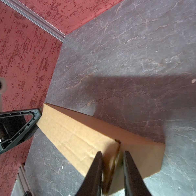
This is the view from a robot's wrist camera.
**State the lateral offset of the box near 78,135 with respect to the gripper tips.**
Left: 1.4 in

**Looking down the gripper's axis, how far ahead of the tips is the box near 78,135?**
1.3 in

